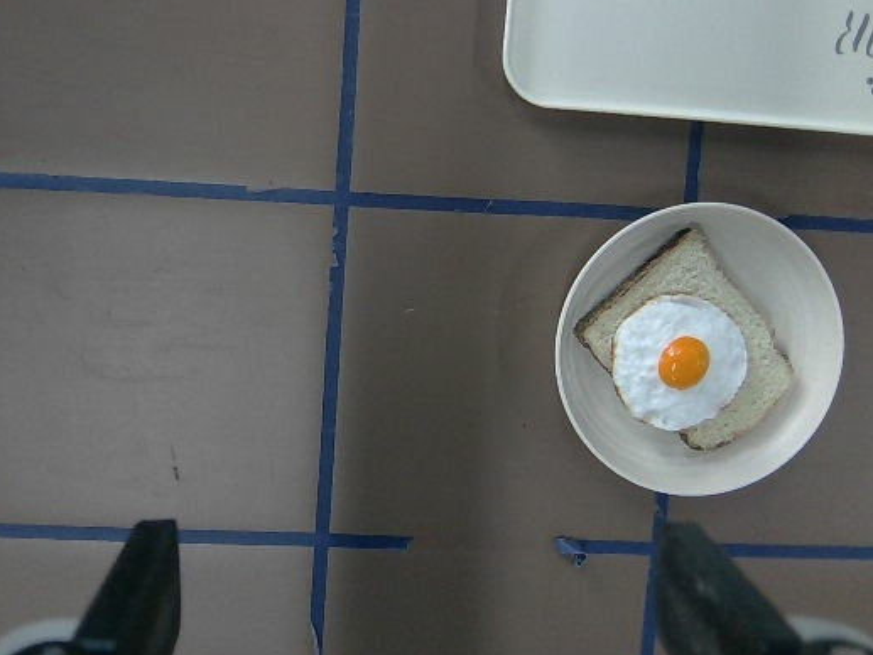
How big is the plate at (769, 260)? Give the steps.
Real size ≈ 19.9 cm
Opposite edges: (699, 203), (699, 495)
Apparent size = 495 - 203 = 292 px
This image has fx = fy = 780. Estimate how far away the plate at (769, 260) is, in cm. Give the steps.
Distance = focal length * real size / apparent size = 780 * 19.9 / 292 = 53.2 cm
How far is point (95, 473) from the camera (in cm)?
53.6
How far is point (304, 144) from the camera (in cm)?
52.4
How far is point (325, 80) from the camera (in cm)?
52.1
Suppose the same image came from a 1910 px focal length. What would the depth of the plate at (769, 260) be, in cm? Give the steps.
Distance = focal length * real size / apparent size = 1910 * 19.9 / 292 = 130.2 cm
